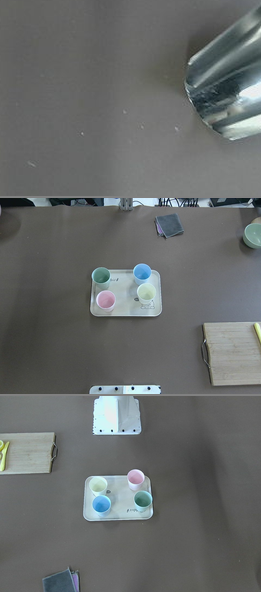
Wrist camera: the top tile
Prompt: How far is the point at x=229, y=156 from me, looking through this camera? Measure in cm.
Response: 33.7 centimeters

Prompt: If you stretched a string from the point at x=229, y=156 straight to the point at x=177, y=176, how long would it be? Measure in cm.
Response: 4.3 centimeters

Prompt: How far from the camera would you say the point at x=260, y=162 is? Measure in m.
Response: 0.335 meters

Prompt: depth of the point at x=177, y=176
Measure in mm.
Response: 341 millimeters

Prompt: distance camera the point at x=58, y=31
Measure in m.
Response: 0.343 meters

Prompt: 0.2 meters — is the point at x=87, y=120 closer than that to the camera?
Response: no

